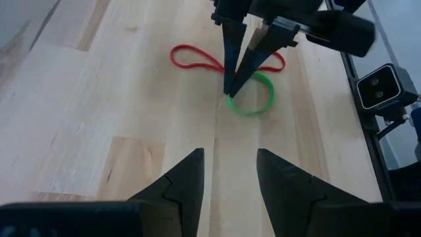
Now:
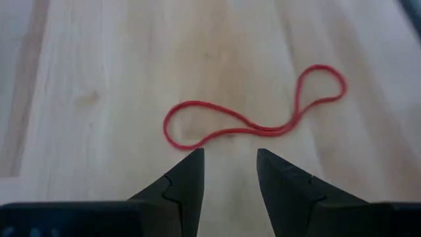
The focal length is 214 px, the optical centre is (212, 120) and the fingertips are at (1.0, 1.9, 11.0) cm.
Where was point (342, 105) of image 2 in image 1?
[281, 76]
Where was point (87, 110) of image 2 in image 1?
[130, 36]
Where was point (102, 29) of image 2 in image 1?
out of view
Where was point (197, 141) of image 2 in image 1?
[188, 65]
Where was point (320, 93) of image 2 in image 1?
[267, 63]
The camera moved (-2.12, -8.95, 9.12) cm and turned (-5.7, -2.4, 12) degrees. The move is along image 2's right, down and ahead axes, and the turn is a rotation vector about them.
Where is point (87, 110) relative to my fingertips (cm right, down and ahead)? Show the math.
Same point in image 1: (130, 36)
Lens distortion: small
With the camera's turn undone = (130, 36) rotated by (5.7, 2.4, -12) degrees = (119, 31)
Parallax in y = 31 - 110 = -79 px
Pixels from centre = 31 - 120 = -89 px
Depth = (focal length * move down - pixels from centre * move ahead) / parallax = (214 * (-8.95) - (-89) * 9.12) / (-79) = (-1915.3 - (-811.68)) / (-79) = -1103.62 / (-79) = 14.0 cm
Right of the camera = (x - centre x) * depth / focal length = (87 - 212) * 14.0 / 214 = -8.2 cm
Down from the camera = (y - centre y) * depth / focal length = (110 - 120) * 14.0 / 214 = -0.7 cm
From the fingertips = (right, down, depth) - fingertips = (-8.2, -0.7, 14.0) - (1.0, 1.9, 11.0) = (-9.2, -2.6, 3.0) cm
If I closed now, would that point be between the fingertips? no
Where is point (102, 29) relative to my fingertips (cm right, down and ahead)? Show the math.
Same point in image 1: out of view, so can't triangulate
Estimated depth ≈ 15.4 cm
Right of the camera = (x - centre x) * depth / focal length = (102 - 212) * 15.4 / 214 = -7.9 cm
Down from the camera = (y - centre y) * depth / focal length = (29 - 120) * 15.4 / 214 = -6.5 cm
From the fingertips = (right, down, depth) - fingertips = (-7.9, -6.5, 15.4) - (1.0, 1.9, 11.0) = (-8.9, -8.4, 4.4) cm
If I closed now, would that point be between the fingertips? no
